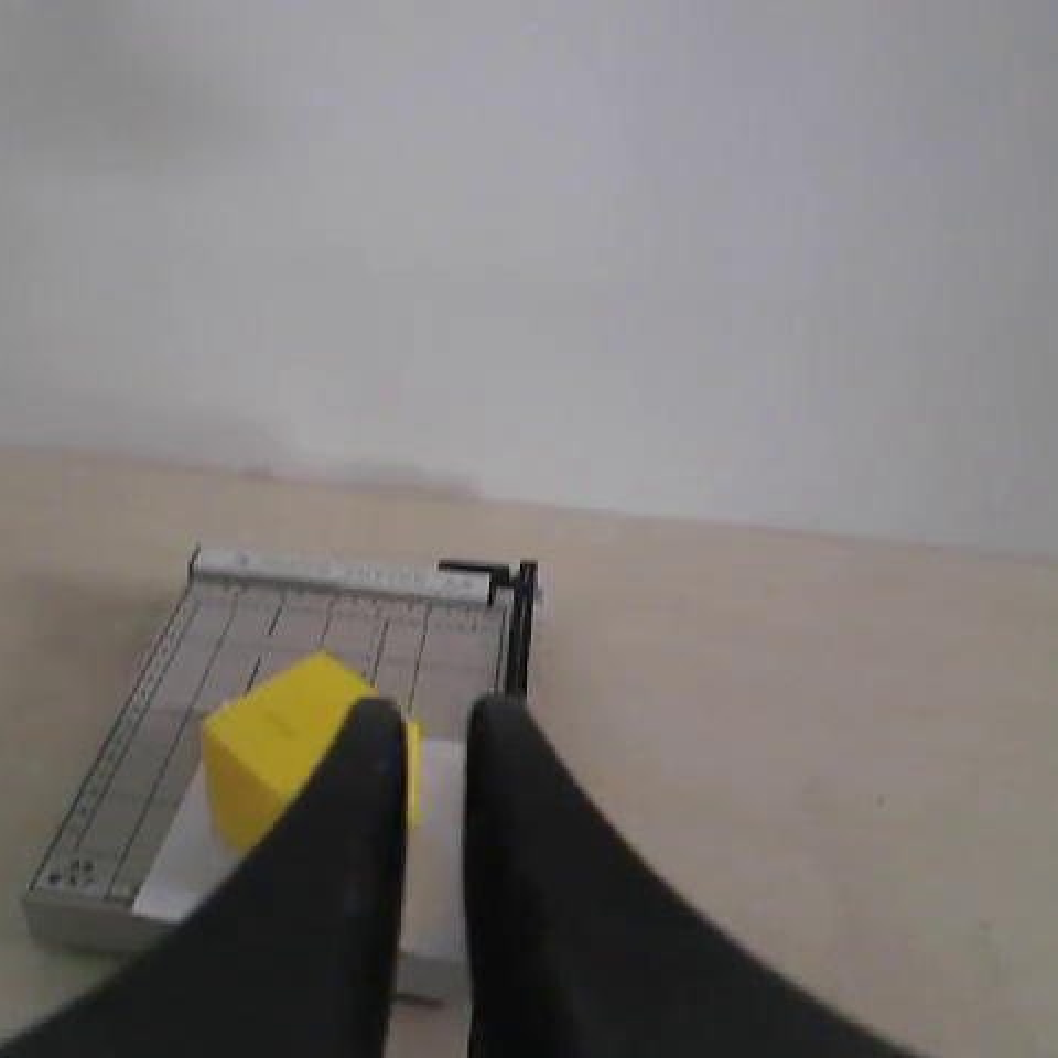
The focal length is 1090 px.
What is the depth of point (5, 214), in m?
0.671
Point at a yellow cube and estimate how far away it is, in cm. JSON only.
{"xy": [265, 743], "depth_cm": 41.3}
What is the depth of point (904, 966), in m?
0.450
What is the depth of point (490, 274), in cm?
64.1
